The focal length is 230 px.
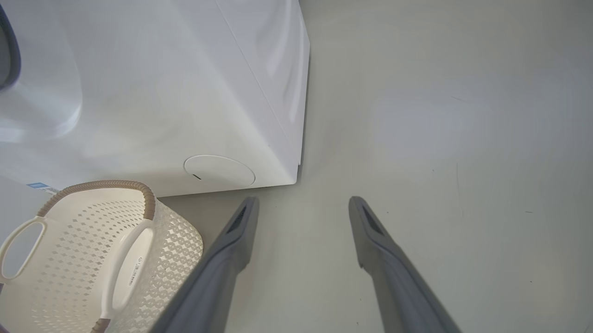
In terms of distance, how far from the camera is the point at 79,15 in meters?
0.15

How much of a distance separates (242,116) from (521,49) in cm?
50.9

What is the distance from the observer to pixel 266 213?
14.64 inches

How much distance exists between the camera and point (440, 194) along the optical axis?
0.30 metres

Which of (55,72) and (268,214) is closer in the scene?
(55,72)

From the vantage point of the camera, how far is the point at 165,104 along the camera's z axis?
0.22m

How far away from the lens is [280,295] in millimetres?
299

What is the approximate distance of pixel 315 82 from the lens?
51.3cm

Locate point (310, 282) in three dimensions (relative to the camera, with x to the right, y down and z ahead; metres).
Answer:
(0.020, 0.152, 0.296)

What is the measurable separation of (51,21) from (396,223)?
0.39 meters

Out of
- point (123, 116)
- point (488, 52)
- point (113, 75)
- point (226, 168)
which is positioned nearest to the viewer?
point (113, 75)

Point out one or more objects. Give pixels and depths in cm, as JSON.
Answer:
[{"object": "basket", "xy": [176, 245], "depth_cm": 31.0}]

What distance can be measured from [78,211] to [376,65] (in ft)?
2.11

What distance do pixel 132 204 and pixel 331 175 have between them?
0.34 meters

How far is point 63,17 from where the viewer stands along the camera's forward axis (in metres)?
0.15

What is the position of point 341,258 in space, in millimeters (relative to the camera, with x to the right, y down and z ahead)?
(61, 121, 299)

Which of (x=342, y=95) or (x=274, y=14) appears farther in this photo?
(x=342, y=95)

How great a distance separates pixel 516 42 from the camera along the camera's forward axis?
398 mm
